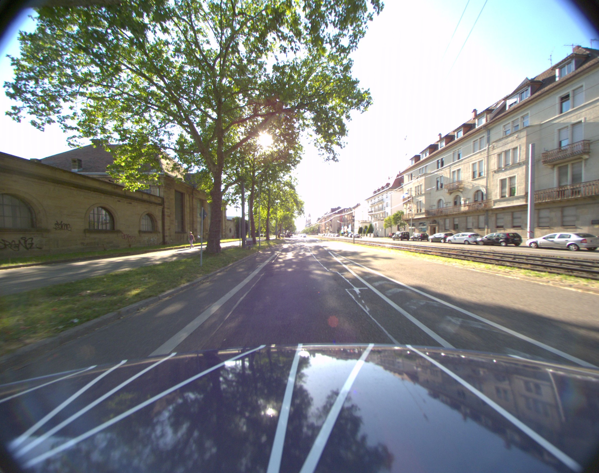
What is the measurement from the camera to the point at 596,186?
17.9m

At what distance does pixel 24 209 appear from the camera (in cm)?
1170

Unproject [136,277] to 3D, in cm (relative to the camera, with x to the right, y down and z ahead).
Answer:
(-619, 147, 795)

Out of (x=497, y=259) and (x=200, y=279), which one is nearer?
(x=200, y=279)

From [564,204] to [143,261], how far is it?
1408 inches

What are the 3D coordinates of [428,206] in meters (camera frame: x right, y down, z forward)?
(24.33, -6.10, 39.96)

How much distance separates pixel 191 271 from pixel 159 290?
289cm

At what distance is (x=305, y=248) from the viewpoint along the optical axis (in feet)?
76.1

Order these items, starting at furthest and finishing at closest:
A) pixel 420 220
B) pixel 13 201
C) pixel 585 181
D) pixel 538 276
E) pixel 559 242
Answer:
pixel 420 220 → pixel 585 181 → pixel 559 242 → pixel 13 201 → pixel 538 276

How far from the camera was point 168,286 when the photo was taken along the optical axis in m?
7.12

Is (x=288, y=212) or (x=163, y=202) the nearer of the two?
(x=163, y=202)

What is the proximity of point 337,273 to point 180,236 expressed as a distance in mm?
24694

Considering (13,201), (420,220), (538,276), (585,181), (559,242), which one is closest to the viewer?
(538,276)

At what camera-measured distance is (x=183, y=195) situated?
2815cm

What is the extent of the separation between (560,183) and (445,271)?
24247 mm

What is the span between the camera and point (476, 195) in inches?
1193

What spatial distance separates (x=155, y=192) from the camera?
923 inches

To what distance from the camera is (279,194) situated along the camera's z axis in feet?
134

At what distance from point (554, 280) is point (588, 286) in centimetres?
69

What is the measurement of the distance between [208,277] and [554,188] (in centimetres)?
3149

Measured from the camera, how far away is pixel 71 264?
10.5 m

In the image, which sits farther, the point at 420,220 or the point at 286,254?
the point at 420,220

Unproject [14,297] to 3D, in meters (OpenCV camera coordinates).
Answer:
(-7.22, 1.48, 5.32)
